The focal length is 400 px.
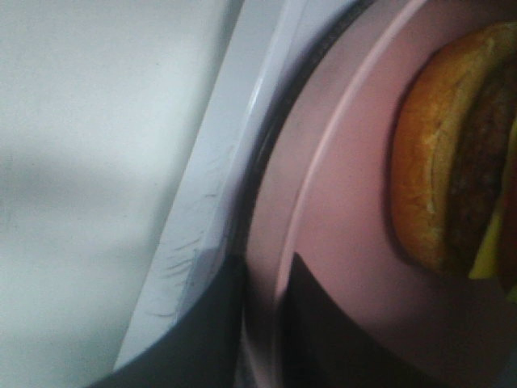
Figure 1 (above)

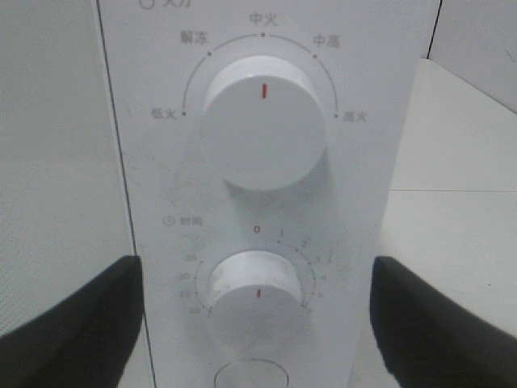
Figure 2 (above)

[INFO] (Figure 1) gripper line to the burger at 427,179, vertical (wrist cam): Up 0.8 inches.
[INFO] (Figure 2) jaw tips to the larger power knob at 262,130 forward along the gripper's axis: 0.6 inches.
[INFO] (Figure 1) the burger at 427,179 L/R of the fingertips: Right.
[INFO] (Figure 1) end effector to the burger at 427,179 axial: 1.3 inches.
